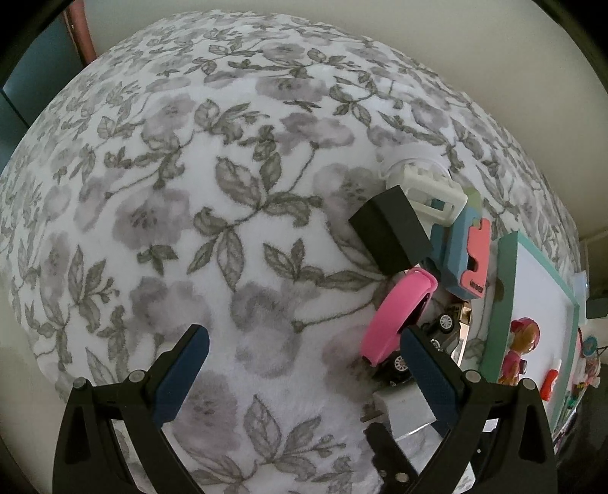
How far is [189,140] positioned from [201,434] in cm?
23.7

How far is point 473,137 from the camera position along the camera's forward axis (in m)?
0.21

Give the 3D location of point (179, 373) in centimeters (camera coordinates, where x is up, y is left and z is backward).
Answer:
(-4.4, 4.9, -7.5)

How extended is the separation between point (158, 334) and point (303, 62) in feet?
1.09

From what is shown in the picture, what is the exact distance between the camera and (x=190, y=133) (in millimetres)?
172

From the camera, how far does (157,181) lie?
0.519ft

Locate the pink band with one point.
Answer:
(395, 315)

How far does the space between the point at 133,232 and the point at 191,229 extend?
0.05 m

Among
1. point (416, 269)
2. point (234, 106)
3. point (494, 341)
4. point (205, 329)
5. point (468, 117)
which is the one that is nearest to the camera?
point (205, 329)

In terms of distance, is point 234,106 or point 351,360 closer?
point 351,360

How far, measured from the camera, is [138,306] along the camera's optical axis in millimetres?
136

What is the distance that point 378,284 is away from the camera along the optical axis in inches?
6.40

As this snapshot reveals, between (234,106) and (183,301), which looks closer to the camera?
(183,301)

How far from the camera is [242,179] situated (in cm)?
16.7

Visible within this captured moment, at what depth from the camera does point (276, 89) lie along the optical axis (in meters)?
0.19

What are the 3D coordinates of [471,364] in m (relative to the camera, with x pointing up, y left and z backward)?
(-0.095, -0.155, -0.158)

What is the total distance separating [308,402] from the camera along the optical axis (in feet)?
0.45

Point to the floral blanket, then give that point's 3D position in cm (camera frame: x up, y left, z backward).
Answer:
[228, 190], at (5.3, 5.6, -16.4)

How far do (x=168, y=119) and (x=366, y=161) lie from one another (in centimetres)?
19.9
